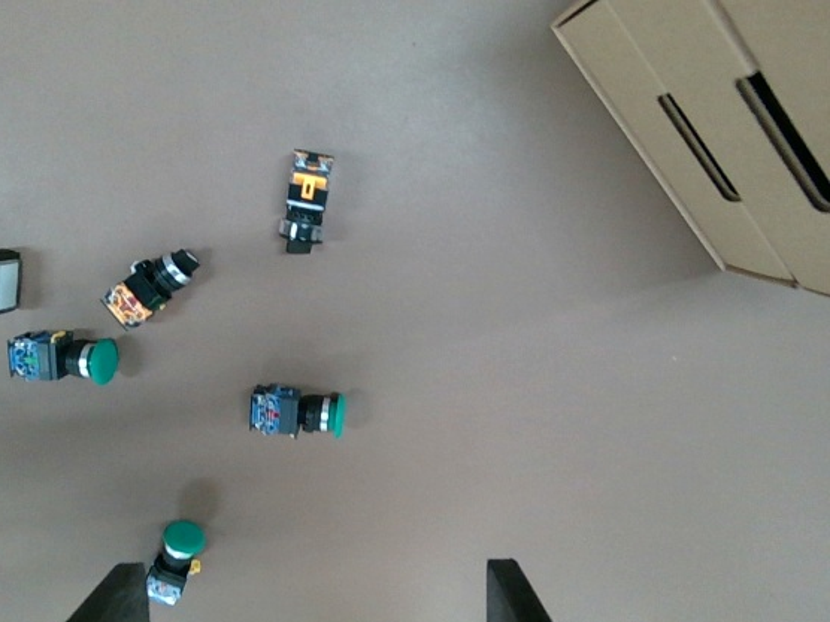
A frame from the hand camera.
Robot self-check: advance 10 centimeters in gripper direction; still short of the green-capped pushbuttons at [296, 413]?
(A) Yes (B) No
(A) Yes
Left of the end effector or right of it, where's the green-capped pushbuttons at [296, 413]?
(A) right (B) left
(B) left
